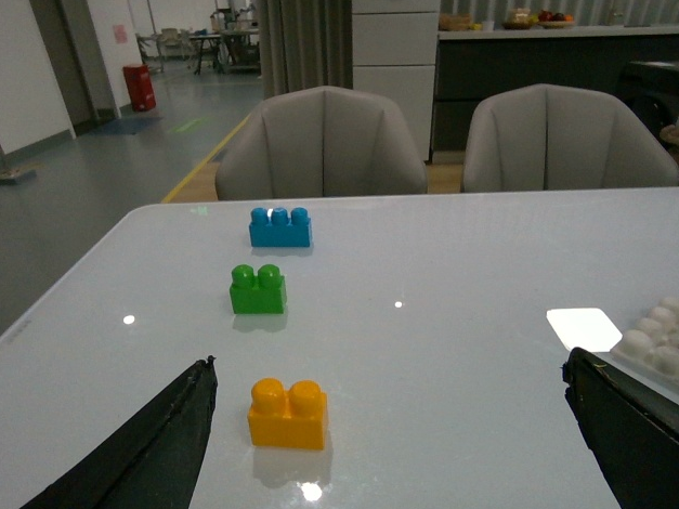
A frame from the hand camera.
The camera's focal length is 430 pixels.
What's the distance to point (143,413) from the camera position (cm)? No need to be exact. Leave out the unit.
8
What's the distance to point (29,350) from the camera position (cm)? No need to be exact. Leave out the unit.
50
What's the distance to point (113,301) from the camera position (cm)? No need to be exact. Leave out the unit.
59
What's the distance to point (53,333) from the camera position (cm)? No need to be exact. Leave out the unit.
53
What's the distance to point (416,191) from the camera position (cm)? No need to be exact. Leave out the unit.
97
What's the distance to point (59,445) from the camera position (cm)? No need to be exact. Leave out the unit.
39
Find the distance between point (143,413) and point (416,191). Report lengths in cm. No need to be exact. Leave out the unit.
93
